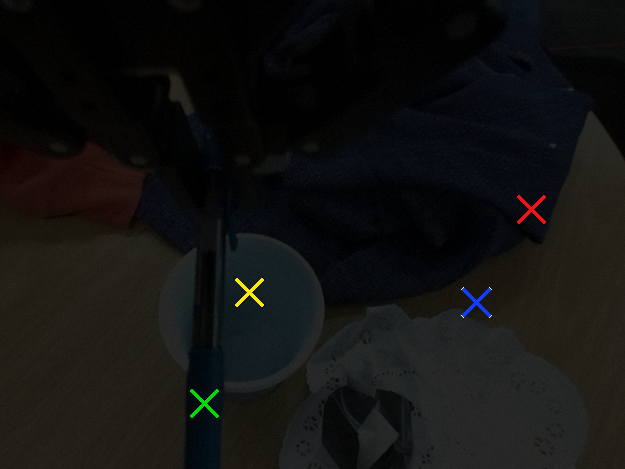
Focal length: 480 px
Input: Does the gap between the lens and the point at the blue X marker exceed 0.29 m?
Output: yes
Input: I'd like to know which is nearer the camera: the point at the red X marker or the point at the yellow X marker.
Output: the point at the yellow X marker
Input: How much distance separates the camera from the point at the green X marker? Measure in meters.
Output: ~0.140 m
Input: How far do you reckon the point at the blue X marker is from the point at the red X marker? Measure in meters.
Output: ~0.096 m
